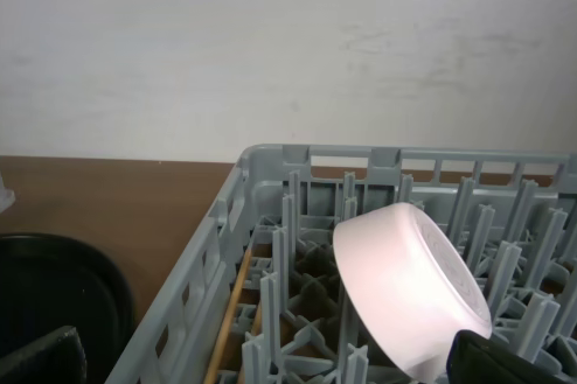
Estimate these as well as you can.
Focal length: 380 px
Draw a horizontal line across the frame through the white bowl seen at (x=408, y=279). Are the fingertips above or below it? Below.
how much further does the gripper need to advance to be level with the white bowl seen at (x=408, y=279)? 106 millimetres.
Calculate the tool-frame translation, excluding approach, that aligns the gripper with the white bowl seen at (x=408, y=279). 82 millimetres right, 53 millimetres down.
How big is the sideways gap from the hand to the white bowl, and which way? 82 millimetres right.
